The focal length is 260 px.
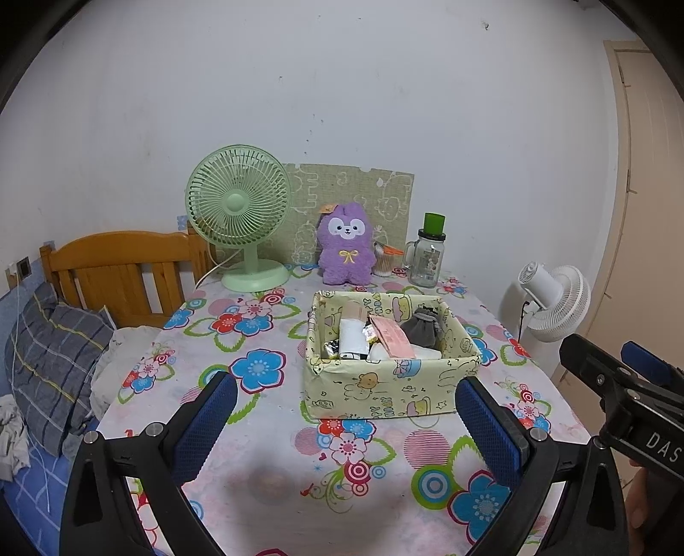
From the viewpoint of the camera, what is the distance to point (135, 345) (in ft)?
1.515

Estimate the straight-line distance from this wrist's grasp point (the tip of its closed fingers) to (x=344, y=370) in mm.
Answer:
118

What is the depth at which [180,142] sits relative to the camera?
537 mm

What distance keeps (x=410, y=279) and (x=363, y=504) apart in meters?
0.561

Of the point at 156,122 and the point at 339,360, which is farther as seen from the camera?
the point at 156,122

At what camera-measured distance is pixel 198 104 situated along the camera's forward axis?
1.615 feet

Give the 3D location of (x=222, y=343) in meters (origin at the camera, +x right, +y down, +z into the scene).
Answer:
(-0.205, 0.075, 0.403)

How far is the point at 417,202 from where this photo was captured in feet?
2.285

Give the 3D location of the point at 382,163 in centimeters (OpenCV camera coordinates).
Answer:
(10.2, -36.5, 63.9)

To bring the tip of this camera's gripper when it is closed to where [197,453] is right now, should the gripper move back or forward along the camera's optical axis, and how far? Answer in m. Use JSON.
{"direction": "back", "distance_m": 0.063}

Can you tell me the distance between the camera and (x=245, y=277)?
1.952 ft

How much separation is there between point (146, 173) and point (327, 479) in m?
0.868

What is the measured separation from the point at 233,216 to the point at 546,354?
4.972ft

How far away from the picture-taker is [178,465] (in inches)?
2.18

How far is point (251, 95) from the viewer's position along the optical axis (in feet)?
1.671

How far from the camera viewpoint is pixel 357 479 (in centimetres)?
22.4

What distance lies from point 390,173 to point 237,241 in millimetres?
439

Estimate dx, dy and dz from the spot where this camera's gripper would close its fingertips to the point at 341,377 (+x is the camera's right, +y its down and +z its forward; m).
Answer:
(-0.002, 0.042, 0.118)

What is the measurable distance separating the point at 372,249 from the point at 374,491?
55.0cm

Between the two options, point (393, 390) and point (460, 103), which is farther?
point (460, 103)

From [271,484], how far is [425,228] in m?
0.605

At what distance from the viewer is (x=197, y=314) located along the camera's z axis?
47.0cm

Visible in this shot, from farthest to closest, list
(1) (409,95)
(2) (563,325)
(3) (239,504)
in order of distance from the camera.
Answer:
(2) (563,325) → (1) (409,95) → (3) (239,504)

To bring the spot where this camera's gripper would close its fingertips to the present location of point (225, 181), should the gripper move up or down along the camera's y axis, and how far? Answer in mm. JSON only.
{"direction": "up", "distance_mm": 254}

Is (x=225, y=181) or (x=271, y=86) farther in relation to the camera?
(x=271, y=86)

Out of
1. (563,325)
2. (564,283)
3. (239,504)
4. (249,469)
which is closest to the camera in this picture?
(239,504)

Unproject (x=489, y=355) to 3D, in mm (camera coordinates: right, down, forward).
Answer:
(261, 102, 416)
